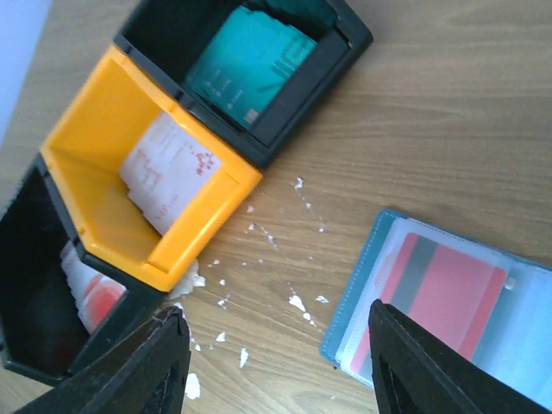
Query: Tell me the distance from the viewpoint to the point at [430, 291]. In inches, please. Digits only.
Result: 7.3
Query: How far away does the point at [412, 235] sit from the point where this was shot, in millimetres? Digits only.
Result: 199
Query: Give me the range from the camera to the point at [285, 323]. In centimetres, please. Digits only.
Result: 24.0
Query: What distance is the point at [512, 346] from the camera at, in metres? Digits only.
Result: 0.164
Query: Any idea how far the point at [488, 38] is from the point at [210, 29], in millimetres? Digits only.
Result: 245
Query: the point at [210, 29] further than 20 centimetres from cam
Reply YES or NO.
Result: YES
